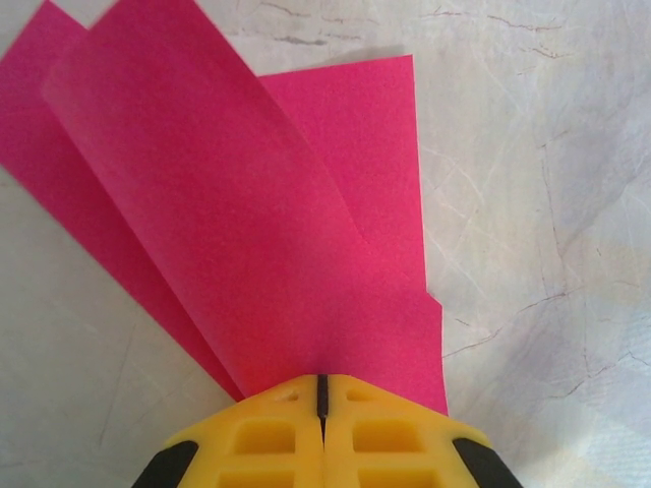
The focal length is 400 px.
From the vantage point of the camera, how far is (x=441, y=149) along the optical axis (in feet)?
0.311

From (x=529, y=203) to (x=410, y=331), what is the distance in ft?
0.178

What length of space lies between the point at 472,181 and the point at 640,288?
13.1cm

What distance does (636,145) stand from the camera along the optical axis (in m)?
0.141

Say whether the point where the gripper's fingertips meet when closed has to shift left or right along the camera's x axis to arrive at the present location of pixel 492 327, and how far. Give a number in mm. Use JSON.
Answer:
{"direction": "right", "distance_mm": 53}

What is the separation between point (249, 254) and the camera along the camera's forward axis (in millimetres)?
73

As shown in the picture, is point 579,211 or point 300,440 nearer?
point 300,440

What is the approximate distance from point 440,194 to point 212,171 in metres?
0.058

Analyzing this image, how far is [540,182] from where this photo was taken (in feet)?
0.387

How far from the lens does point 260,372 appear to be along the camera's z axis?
0.266 ft

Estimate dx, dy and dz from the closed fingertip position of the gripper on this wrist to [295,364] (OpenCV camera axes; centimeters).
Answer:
(-0.6, -1.0, -0.8)

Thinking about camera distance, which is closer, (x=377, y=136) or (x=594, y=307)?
(x=377, y=136)

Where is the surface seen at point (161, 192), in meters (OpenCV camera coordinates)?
(-0.025, -0.008, 0.063)

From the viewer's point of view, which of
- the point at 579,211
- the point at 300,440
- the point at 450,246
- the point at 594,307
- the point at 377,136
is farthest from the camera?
the point at 594,307

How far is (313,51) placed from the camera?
0.073 metres

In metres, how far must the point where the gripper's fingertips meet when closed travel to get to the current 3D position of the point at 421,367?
0.032

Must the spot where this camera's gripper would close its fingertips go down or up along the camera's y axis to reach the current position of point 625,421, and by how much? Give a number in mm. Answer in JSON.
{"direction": "down", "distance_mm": 58}

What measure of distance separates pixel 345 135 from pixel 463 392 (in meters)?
0.091

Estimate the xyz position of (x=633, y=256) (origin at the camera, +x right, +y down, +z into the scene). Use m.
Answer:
(0.130, 0.005, 0.164)

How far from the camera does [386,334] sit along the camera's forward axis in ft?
0.319

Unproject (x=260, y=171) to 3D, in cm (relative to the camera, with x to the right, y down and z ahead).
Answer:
(-1.0, -1.3, 6.9)

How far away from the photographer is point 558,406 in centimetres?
16.4

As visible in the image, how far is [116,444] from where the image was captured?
0.073 metres

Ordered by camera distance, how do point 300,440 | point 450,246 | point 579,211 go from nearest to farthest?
point 300,440 → point 450,246 → point 579,211

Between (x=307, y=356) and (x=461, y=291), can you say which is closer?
(x=307, y=356)

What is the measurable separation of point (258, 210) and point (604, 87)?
0.393 ft
